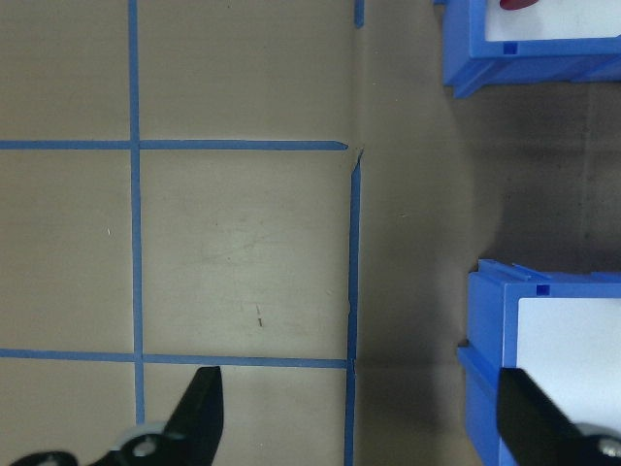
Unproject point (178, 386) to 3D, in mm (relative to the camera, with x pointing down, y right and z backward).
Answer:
(173, -154, -507)

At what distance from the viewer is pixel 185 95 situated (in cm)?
48.0

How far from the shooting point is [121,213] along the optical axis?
49.4cm

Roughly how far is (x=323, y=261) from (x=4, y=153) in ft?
1.225

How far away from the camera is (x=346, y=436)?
50.0 cm

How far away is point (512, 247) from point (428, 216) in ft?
0.308

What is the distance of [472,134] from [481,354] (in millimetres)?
222

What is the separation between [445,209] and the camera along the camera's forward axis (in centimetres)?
47.4

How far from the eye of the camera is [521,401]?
122 millimetres

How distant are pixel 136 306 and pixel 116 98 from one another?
228 mm

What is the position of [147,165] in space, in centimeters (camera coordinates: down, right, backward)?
(-7.4, -18.2, -48.8)

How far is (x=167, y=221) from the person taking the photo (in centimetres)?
49.2

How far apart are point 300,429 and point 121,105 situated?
16.01 inches

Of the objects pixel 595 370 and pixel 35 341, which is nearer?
pixel 595 370

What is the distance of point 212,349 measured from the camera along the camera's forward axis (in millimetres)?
501

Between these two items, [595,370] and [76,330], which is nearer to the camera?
[595,370]

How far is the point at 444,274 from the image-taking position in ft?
1.574

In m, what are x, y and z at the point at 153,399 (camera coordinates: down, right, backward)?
(0.189, -0.183, -0.510)

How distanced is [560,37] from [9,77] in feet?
1.889

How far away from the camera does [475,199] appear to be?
47.2 cm
